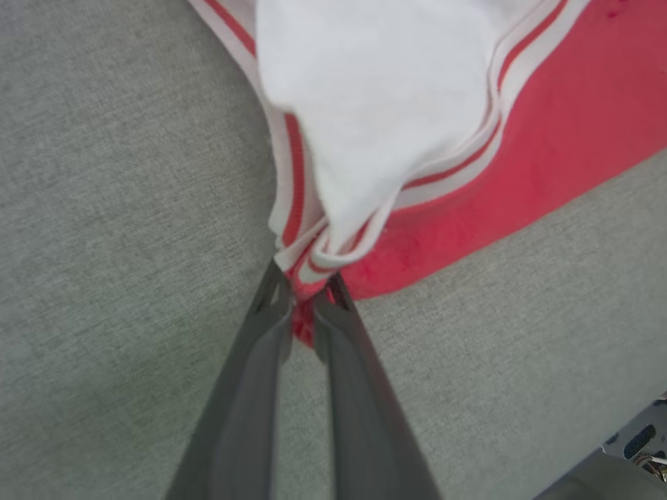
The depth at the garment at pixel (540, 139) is 13.7 centimetres.
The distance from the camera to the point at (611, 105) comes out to 14.6 centimetres.
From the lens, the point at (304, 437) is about 12.4 centimetres away.
